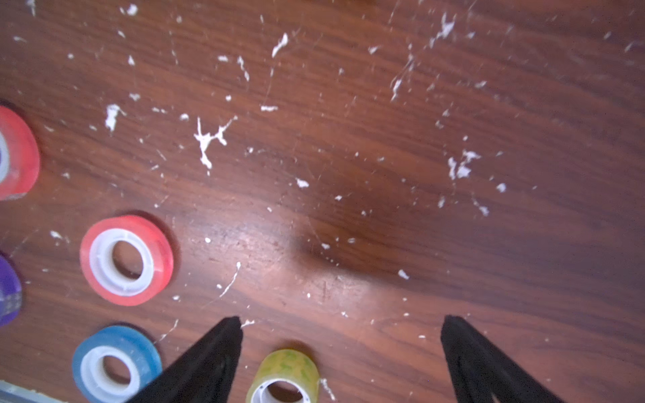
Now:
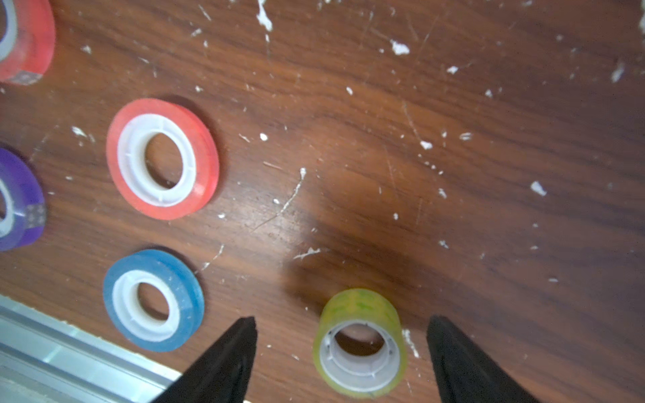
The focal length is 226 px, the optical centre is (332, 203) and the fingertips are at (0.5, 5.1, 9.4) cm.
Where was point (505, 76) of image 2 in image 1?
[372, 202]
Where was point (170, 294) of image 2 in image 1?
[131, 364]
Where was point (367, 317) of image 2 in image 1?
[286, 376]
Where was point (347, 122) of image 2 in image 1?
[269, 231]
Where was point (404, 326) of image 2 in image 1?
[322, 376]
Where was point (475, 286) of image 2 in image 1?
[370, 344]
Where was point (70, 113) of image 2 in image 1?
[49, 220]
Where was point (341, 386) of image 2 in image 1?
out of view
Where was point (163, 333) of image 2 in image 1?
[125, 396]
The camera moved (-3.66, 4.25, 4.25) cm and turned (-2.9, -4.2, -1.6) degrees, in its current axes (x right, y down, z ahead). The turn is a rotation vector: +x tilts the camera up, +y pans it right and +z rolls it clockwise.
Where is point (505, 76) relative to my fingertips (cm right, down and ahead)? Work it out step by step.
Match in image 1: (372, 202)
Lens distortion: small
Without the rotation = (372, 202) rotated by (2.9, 4.2, 1.6) degrees = (390, 192)
Parallax in y = 192 - 76 = 116 px
Pixels from centre = 192 - 203 = -11 px
Depth = (focal length · move down - pixels from centre · move ahead) / parallax = (226 · 4.25 - (-11) · 4.25) / 116 = (960.5 - (-46.75)) / 116 = 1007.25 / 116 = 8.7 cm
Right of the camera ≈ 6.6 cm
Down from the camera ≈ -4.6 cm
From the fingertips = (right, down, depth) - fingertips = (6.6, -4.6, 8.7) - (0.5, 5.1, 9.4) = (6.1, -9.7, -0.7) cm
If I closed now, would that point be between the fingertips? no
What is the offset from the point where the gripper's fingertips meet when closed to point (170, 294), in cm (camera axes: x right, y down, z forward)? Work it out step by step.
Match in image 1: (131, 364)
Lens distortion: small, but non-square pixels can throw off triangulation
Depth by eye ≈ 12.1 cm
Right of the camera ≈ -8.8 cm
Down from the camera ≈ 4.6 cm
From the fingertips = (right, down, depth) - fingertips = (-8.8, 4.6, 12.1) - (0.5, 5.1, 9.4) = (-9.3, -0.5, 2.7) cm
If I closed now, would that point be between the fingertips? no
